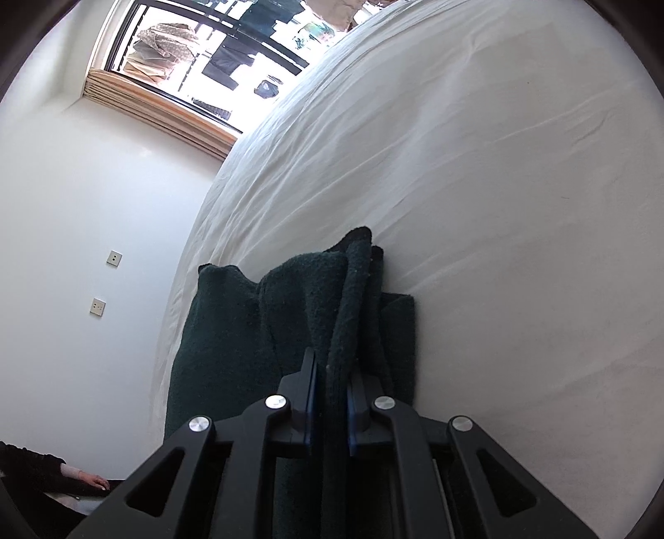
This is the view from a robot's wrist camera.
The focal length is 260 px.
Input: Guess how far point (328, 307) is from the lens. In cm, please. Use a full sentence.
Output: Relative to the camera, point (328, 307) sits at a depth of 12.6 cm.
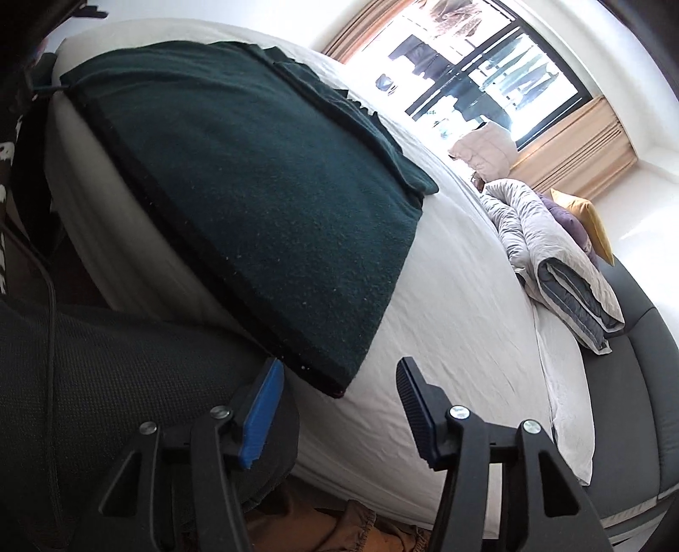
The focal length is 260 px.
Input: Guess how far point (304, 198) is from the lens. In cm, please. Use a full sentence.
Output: Relative to the camera, point (304, 198) sits at a depth of 21.5 cm.
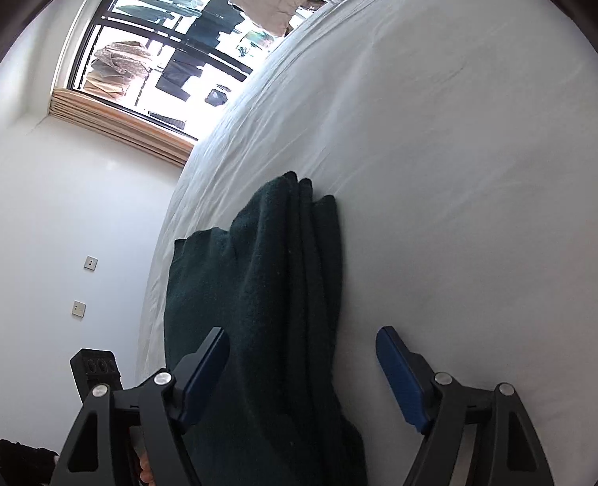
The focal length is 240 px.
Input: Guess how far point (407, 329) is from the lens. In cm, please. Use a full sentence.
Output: Relative to the camera, point (407, 329) sits at a depth of 9.4 cm.
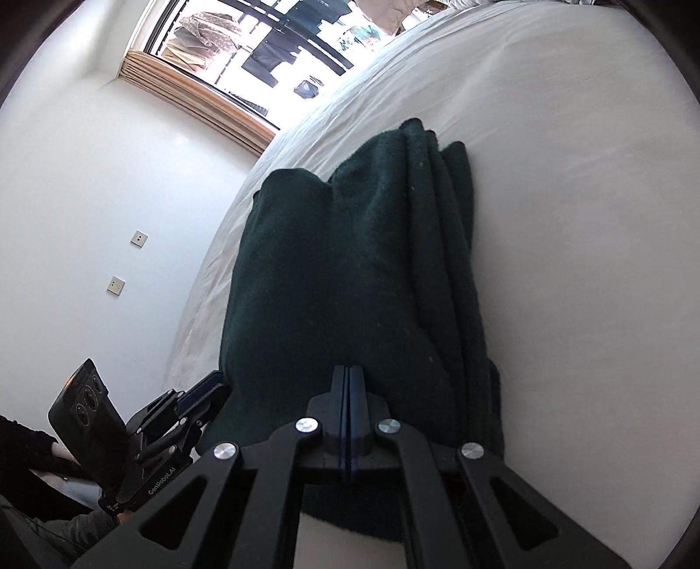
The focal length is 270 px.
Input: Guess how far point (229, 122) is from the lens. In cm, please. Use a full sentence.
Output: Relative to the camera, point (229, 122) sits at a depth of 176.0 cm.
